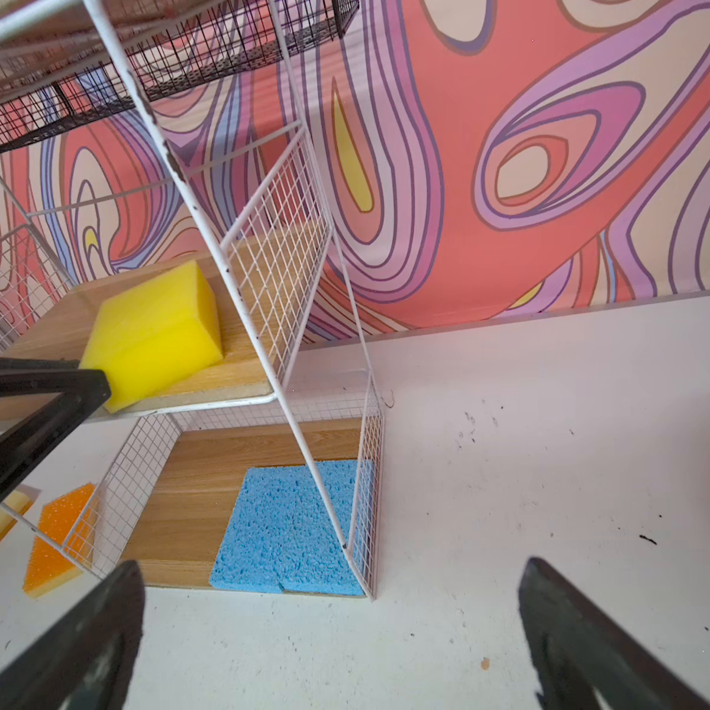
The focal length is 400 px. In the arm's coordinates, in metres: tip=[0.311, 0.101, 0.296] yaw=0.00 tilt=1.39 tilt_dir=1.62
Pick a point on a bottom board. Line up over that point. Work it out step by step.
Bottom board: at (186, 491)
Going straight down, the gripper lands: below the picture
Error right in the picture ≈ -0.250 m
Error up in the picture ≈ 0.252 m
Picture right, in the arm's axes = (cos(yaw), sin(yaw)) = (cos(0.00), sin(0.00)) = (1.000, 0.000)
Picture up, in the arm's axes = (-sin(yaw), cos(yaw)) = (0.000, 1.000)
Move = error right * picture right + error up * picture up = -0.250 * (1.000, 0.000) + 0.252 * (0.000, 1.000) = (-0.250, 0.252) m
Goal = tip + move = (0.311, 0.101) + (-0.250, 0.252) = (0.061, 0.353) m
Distance to move = sqrt((-0.250)^2 + 0.252^2) = 0.355 m
Lined up to begin with (within 0.02 m)? 0.355 >= 0.02, so no
